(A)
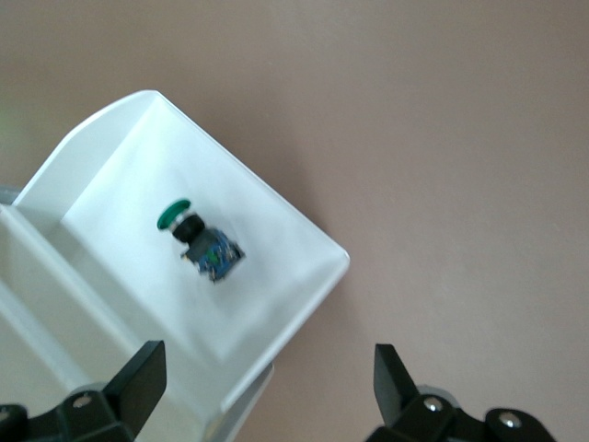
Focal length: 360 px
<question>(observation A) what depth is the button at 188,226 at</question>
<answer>around 32.0 cm</answer>
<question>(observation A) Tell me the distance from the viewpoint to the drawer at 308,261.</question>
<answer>around 32.8 cm</answer>
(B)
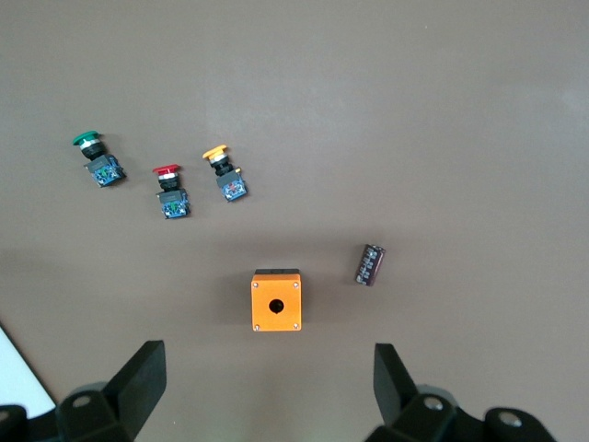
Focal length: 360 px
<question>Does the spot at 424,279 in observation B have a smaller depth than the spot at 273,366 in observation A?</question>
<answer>no</answer>
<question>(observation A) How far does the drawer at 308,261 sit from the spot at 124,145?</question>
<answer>around 22.7 cm</answer>
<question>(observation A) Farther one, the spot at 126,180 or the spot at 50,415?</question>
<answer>the spot at 126,180</answer>
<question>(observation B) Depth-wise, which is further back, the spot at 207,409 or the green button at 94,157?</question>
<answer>the spot at 207,409</answer>
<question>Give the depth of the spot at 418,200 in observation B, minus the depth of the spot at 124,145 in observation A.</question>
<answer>19.5 cm</answer>
